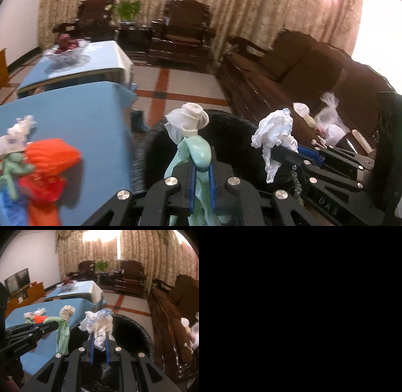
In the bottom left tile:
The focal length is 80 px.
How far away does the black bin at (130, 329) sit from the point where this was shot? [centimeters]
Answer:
31.5cm or so.
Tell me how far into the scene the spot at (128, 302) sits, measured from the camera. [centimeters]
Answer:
Looks like 157.6cm.
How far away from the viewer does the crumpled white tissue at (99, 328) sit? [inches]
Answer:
Approximately 4.5in.
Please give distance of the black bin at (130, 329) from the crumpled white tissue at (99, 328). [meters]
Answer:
Approximately 0.248m.
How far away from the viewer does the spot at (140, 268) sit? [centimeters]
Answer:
178.2cm.
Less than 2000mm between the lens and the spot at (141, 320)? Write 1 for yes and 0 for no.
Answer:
1
